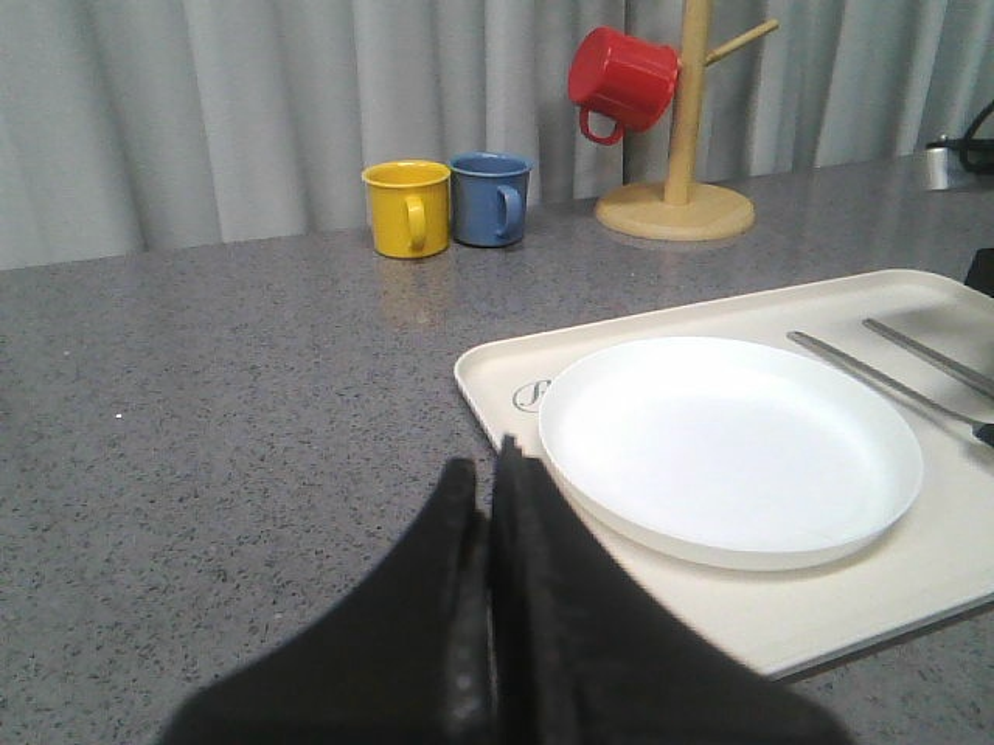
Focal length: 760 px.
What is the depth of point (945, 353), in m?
0.489
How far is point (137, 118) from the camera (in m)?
0.651
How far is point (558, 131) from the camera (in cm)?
78.0
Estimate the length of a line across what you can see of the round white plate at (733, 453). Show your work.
Physical size ~ 17.7 cm
Edges: (539, 415), (918, 491)
Apparent size = sqrt((918 - 539)**2 + (491 - 415)**2) = 387 px
